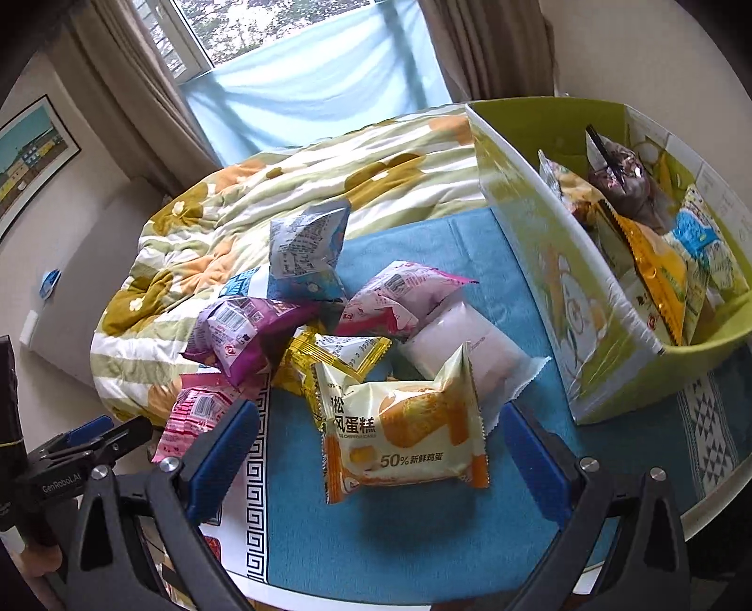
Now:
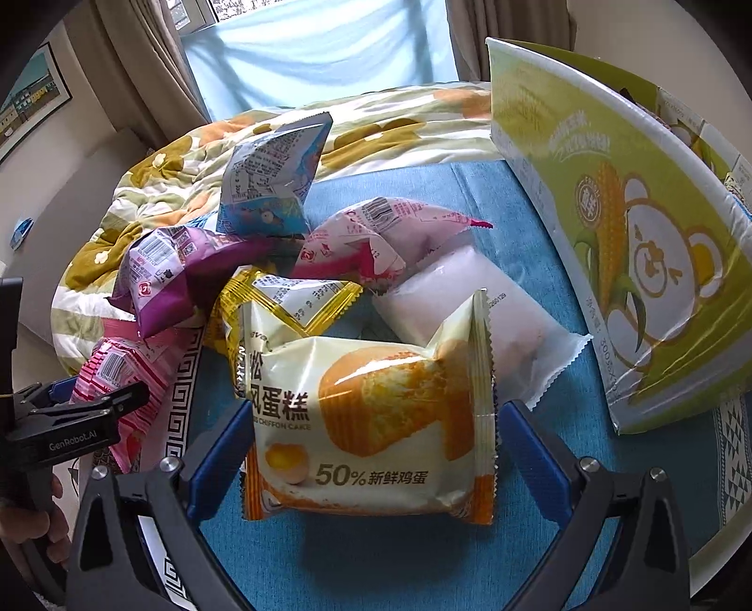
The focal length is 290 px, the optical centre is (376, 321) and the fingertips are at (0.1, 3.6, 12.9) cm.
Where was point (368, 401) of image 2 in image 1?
[406, 417]
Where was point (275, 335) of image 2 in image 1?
[343, 383]
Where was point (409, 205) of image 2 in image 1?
[416, 278]
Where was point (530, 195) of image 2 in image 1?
[510, 243]
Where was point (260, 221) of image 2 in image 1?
[307, 291]
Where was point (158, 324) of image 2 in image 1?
[244, 375]
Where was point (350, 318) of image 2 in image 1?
[384, 359]
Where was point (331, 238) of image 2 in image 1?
[364, 305]
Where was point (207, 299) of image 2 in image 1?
[275, 352]
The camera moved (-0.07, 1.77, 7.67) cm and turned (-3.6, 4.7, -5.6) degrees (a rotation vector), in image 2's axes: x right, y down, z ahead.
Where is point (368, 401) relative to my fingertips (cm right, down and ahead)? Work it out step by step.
In image 1: (406, 417)
Lens distortion: small
With the camera's turn undone = (406, 417) rotated by (3.6, -4.7, 5.6) degrees = (373, 398)
Parallax in x = 373 − 368 = 5 px, too small to triangulate
Depth by eye ≈ 9.1 cm
Right of the camera = (x − centre x) × depth ÷ focal length = (368 − 376) × 9.1 ÷ 290 = -0.3 cm
Down from the camera = (y − centre y) × depth ÷ focal length = (401 − 321) × 9.1 ÷ 290 = 2.5 cm
From the fingertips = (right, down, depth) − fingertips = (-0.3, 2.5, 9.1) − (0.1, 3.6, 12.9) = (-0.4, -1.1, -3.8) cm
Would the fingertips close on that exact spot? no
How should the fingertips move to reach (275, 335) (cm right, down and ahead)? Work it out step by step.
In image 1: (343, 383)
Lens distortion: too large to triangulate
Depth by eye ≈ 11.5 cm
Right of the camera ≈ -4.2 cm
Down from the camera ≈ 0.6 cm
From the fingertips = (right, down, depth) − fingertips = (-4.2, 0.6, 11.5) − (0.1, 3.6, 12.9) = (-4.3, -3.0, -1.4) cm
Would the fingertips close on that exact spot? no
